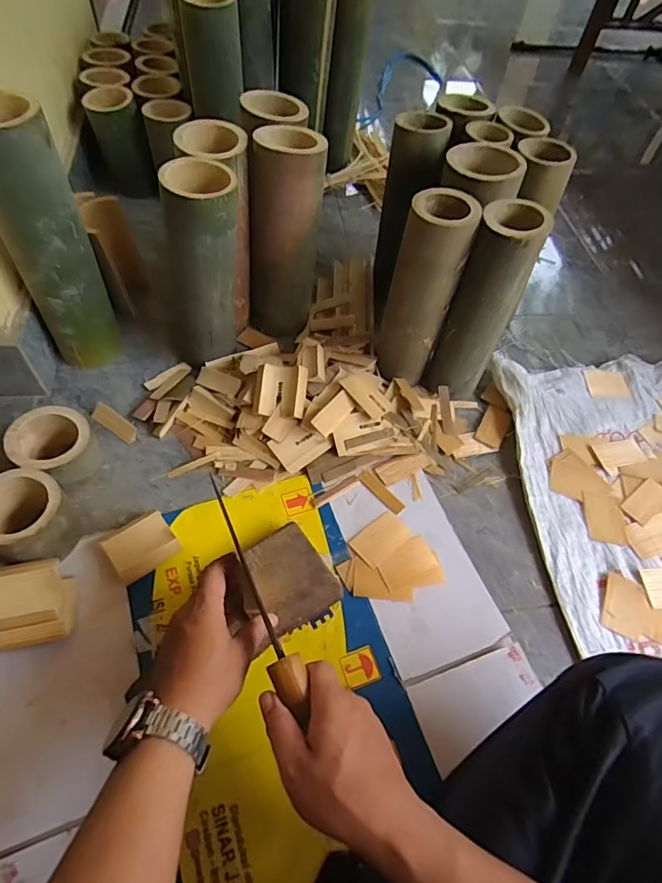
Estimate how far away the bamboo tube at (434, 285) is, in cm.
65.3
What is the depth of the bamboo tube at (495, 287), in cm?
67.4
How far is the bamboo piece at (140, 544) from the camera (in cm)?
57.1
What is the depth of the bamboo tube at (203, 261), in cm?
64.9
